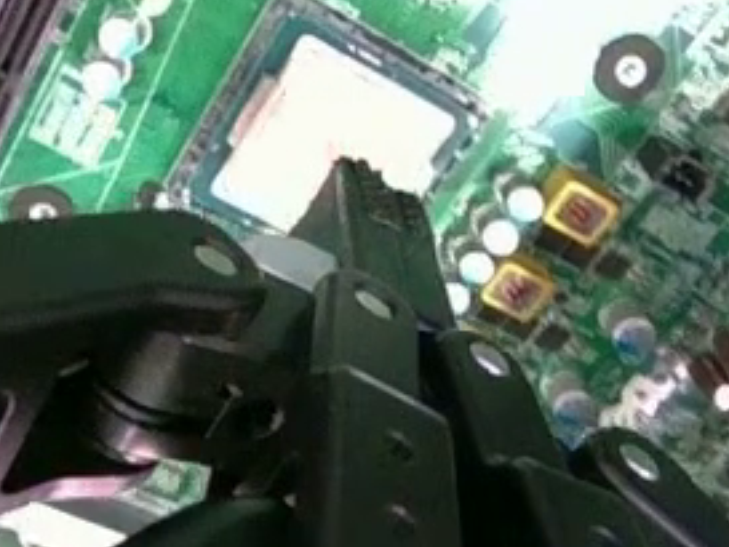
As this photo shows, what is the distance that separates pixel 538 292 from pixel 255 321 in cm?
9.1

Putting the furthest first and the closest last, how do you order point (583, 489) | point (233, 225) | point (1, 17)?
point (233, 225)
point (1, 17)
point (583, 489)

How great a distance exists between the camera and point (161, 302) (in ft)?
0.338

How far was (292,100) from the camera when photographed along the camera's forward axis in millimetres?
179

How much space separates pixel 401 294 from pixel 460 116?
55mm

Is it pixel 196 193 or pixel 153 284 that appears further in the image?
pixel 196 193

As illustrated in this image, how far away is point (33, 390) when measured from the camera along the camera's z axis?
0.326 ft

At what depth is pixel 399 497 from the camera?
86mm

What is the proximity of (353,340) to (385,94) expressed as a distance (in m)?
0.078

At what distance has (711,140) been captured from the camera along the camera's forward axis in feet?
0.633

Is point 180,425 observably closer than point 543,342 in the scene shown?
Yes

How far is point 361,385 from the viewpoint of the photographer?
0.323 ft

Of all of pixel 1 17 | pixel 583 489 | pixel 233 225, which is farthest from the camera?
pixel 233 225

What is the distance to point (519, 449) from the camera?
11.4 centimetres

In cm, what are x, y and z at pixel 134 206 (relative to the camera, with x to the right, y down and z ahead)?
(-4.2, -1.2, 18.9)

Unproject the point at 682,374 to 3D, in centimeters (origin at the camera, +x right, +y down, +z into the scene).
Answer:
(6.4, 2.1, 21.8)

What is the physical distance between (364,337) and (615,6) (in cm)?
9.3

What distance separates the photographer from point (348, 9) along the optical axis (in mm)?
176

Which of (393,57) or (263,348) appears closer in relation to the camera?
(263,348)

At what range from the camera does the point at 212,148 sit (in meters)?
0.183

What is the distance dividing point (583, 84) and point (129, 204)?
8.2 centimetres

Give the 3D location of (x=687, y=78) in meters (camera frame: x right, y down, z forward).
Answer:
(0.055, -0.033, 0.187)

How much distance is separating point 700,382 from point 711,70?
6.5 cm
